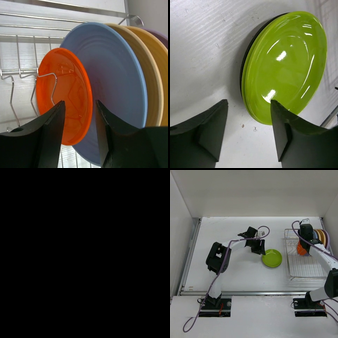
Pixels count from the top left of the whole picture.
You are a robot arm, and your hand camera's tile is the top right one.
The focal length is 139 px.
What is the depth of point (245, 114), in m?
0.201
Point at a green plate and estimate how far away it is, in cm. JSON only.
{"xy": [288, 64], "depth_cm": 19.8}
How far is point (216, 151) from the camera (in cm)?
10.8
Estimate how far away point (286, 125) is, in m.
0.081
